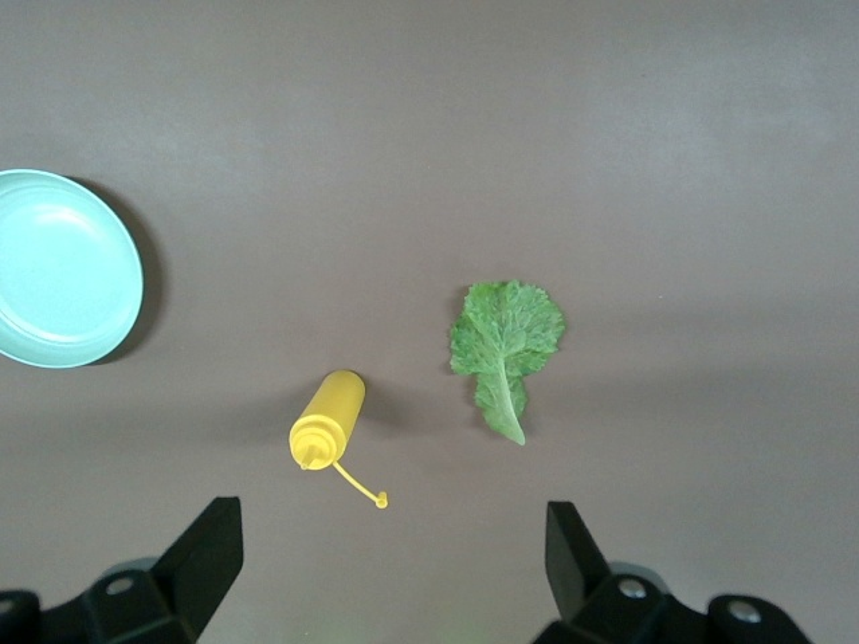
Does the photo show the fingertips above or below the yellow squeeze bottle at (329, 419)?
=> below
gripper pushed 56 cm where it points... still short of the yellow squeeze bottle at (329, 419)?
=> no
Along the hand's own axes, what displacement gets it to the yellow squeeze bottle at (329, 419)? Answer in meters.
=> left by 0.073 m, then down by 0.050 m, then forward by 0.266 m
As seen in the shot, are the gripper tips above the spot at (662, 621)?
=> yes
